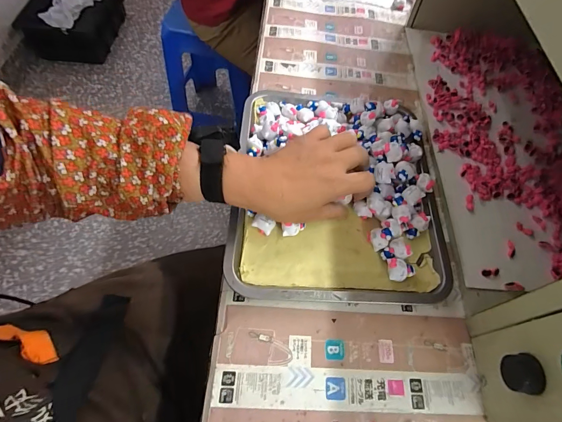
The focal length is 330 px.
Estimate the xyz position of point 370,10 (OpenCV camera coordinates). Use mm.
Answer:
(186, -409, 666)

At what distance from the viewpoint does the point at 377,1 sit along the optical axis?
686 mm

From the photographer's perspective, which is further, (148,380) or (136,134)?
(148,380)

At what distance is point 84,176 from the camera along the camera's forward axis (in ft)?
1.015

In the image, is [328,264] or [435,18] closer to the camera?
[328,264]

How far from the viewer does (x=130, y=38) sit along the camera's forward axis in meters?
1.785

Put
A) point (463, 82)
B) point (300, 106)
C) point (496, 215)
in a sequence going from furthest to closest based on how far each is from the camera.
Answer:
point (463, 82)
point (300, 106)
point (496, 215)

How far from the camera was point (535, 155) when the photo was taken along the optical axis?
485 millimetres

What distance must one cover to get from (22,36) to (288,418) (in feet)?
6.384

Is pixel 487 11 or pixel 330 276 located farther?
pixel 487 11

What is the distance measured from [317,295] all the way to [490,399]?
0.648 ft

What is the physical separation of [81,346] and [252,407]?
8.12 inches

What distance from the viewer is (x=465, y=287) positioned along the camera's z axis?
1.243 feet

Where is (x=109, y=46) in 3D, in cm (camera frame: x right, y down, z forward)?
(-87.2, -84.4, 177.1)

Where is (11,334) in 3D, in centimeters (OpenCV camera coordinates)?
(-28.8, 13.3, 37.9)

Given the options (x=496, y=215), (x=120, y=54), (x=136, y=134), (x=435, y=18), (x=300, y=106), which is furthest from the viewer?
(x=120, y=54)

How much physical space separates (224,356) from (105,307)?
214mm

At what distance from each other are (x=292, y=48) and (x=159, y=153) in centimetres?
39.2

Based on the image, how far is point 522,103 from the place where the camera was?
1.799ft

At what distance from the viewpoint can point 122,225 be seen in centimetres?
120.3

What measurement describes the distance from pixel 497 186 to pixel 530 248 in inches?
3.70

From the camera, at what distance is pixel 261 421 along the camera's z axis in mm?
313

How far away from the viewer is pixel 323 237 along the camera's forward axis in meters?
0.407
